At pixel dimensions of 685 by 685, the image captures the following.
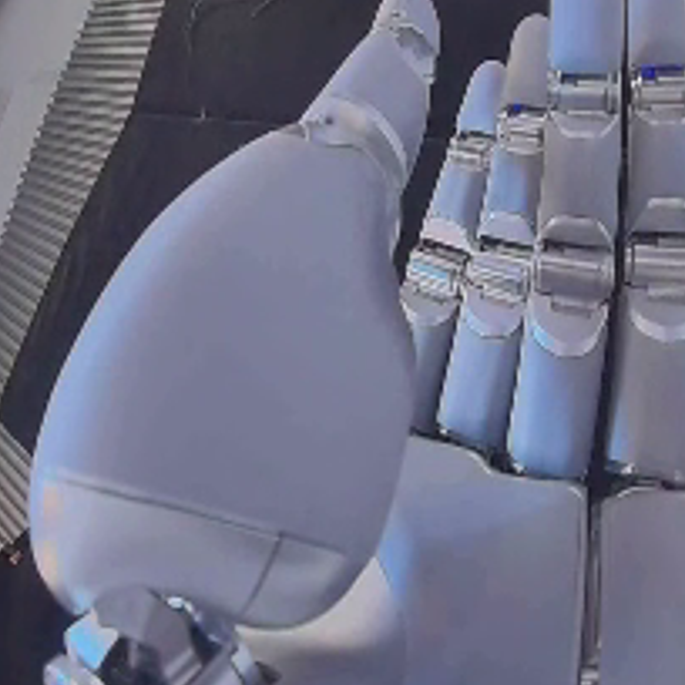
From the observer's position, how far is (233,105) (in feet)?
3.152

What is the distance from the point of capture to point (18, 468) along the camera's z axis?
1213 millimetres

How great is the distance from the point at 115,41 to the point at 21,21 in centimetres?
76.6

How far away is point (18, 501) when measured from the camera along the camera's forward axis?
3.928 feet

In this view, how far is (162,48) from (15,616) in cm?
118.2

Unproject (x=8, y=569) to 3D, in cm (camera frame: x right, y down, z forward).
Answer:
(-67.5, 42.7, 80.8)

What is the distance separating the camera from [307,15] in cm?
89.5

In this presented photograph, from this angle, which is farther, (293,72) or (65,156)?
(65,156)

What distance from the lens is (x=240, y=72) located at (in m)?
0.963

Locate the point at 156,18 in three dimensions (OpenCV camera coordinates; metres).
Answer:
(-0.603, -0.784, 1.204)

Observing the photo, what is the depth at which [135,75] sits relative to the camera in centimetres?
121.4

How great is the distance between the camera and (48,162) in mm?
1361

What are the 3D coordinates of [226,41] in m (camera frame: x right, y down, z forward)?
(-0.294, -0.581, 0.996)

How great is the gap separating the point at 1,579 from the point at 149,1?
138.2cm

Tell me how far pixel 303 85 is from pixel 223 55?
0.909ft

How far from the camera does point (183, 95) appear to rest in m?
1.042

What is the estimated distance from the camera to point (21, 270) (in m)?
1.339

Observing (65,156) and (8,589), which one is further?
(65,156)

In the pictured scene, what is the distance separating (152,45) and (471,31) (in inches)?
36.35

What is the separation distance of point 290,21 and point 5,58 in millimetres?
1550

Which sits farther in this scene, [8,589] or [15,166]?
[15,166]
